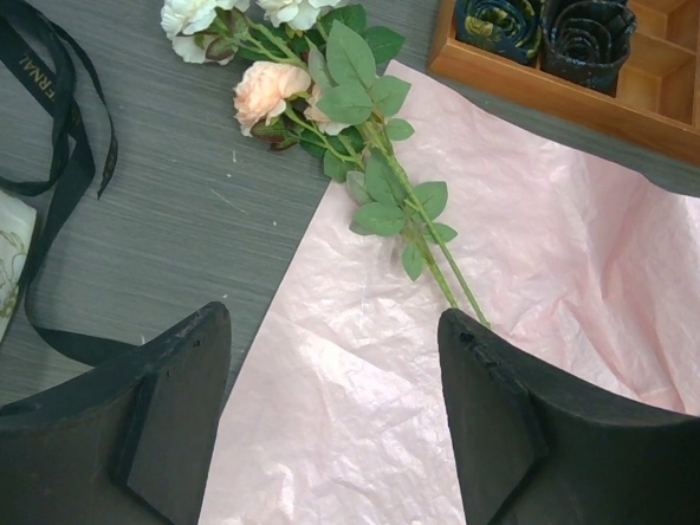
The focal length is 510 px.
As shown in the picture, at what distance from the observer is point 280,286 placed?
416 mm

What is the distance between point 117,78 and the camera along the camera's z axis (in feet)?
1.37

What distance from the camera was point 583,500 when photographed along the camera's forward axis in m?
0.06

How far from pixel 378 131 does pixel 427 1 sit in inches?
7.39

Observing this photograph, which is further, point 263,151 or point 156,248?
point 263,151

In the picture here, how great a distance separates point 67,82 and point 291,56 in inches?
7.05

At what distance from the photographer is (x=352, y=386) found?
16.21 inches

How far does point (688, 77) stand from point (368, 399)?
447 mm

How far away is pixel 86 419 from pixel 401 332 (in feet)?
1.22

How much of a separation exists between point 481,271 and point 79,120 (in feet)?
1.18

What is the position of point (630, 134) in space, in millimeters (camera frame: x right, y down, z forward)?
(280, -128, 510)

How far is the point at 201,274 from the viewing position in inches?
15.91

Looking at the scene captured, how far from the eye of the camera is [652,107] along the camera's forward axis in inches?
21.11

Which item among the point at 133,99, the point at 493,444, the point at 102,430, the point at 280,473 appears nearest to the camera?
the point at 102,430

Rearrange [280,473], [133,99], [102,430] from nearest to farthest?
[102,430], [280,473], [133,99]

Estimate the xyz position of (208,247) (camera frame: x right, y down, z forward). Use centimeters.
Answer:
(-11.4, -1.2, 40.9)

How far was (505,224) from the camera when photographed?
47.4 centimetres

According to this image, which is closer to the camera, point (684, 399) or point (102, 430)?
point (102, 430)

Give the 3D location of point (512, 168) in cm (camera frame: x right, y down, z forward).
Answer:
(15.4, -8.9, 48.6)

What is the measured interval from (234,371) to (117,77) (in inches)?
10.33

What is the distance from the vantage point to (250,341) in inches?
15.86

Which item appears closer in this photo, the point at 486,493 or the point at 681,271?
the point at 486,493

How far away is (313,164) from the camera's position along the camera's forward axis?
443 mm
